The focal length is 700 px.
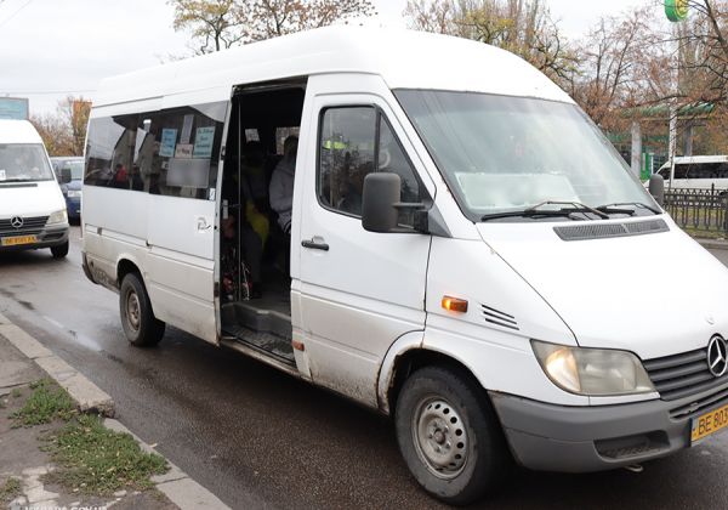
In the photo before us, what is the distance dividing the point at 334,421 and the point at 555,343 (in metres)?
2.33

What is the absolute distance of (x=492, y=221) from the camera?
3.66 metres

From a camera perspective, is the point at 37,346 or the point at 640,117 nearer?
the point at 37,346

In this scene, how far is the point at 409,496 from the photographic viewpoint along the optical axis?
155 inches

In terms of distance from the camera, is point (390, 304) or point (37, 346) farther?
point (37, 346)

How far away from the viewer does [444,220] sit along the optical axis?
3.69m

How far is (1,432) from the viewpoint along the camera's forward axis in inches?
179

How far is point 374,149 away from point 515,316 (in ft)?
4.63

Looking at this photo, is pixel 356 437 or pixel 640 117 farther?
pixel 640 117

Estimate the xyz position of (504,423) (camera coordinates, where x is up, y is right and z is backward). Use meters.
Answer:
(-0.81, 0.68, -3.37)

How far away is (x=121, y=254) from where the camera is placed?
7.02m

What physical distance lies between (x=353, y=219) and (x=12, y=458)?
2.48 m

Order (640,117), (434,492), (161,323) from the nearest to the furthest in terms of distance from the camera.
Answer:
(434,492) → (161,323) → (640,117)

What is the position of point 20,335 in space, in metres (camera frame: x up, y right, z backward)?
(-0.79, -3.38, -6.87)

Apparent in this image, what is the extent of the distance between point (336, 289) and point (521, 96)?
1.71 metres

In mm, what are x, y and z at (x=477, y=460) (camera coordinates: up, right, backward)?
(-1042, 575, -3541)

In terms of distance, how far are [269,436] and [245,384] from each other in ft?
3.94

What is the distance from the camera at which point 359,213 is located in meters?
4.20

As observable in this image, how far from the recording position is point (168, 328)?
7973 millimetres

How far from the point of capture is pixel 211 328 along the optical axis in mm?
5652

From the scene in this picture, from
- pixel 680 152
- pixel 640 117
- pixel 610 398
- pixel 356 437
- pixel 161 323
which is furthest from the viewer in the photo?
pixel 680 152

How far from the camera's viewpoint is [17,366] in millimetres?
5934

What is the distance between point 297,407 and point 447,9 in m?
28.3
